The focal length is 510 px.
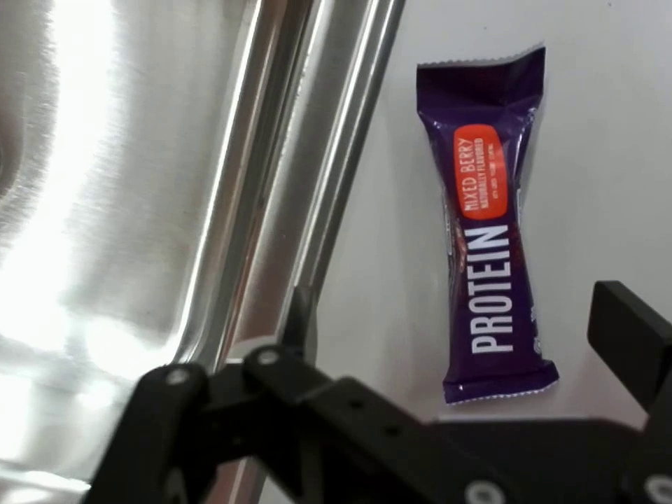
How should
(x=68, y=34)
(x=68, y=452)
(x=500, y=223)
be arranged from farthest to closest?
(x=68, y=452)
(x=68, y=34)
(x=500, y=223)

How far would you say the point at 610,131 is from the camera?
0.213m

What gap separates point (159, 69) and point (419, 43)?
0.111m

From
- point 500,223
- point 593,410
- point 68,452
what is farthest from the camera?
point 68,452

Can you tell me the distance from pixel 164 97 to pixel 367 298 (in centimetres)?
12.6

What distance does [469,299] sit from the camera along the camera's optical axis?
0.208 metres

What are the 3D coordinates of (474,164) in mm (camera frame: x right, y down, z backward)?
(53, -34, -195)

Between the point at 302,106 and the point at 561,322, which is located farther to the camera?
the point at 561,322

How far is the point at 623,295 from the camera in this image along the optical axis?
14.1cm

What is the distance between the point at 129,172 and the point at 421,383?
0.167 meters

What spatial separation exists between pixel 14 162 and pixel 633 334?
0.826ft

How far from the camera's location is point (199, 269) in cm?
24.4

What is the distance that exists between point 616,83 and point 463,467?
0.195m

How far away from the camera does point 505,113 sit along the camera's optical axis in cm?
19.4

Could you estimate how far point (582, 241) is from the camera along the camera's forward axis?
0.225 metres

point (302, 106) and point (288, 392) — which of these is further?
point (302, 106)

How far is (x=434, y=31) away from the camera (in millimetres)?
204

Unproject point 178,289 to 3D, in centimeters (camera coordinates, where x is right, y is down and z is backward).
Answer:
(-7.5, 1.8, -24.8)

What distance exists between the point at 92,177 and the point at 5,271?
0.063 metres

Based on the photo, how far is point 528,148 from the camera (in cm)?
21.5

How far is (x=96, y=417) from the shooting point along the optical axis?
0.267m

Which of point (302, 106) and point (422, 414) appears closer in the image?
point (302, 106)

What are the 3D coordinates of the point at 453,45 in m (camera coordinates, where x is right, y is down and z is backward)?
(0.048, -0.084, -0.206)
